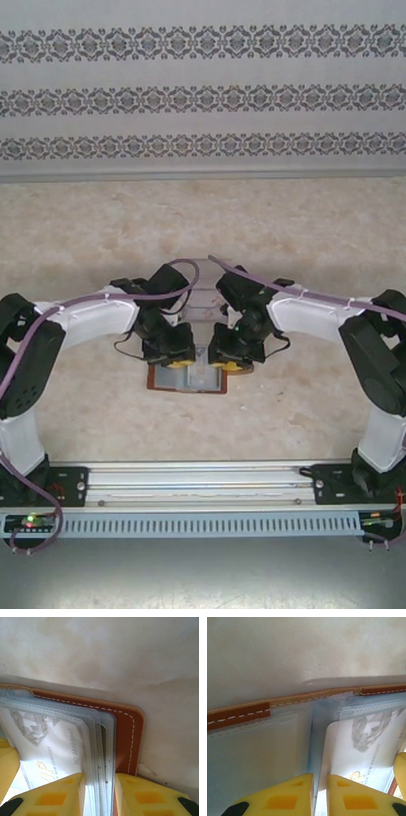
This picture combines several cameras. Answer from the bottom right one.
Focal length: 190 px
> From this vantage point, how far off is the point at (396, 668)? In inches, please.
3.5 in.
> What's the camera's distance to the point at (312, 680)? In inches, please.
3.0 in.
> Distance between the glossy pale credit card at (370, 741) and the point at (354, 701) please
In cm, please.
2.5 cm.
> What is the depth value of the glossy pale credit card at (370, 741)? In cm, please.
9.1 cm.
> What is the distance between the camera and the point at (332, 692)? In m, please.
0.081 m.
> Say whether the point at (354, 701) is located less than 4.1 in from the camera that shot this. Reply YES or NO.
YES.
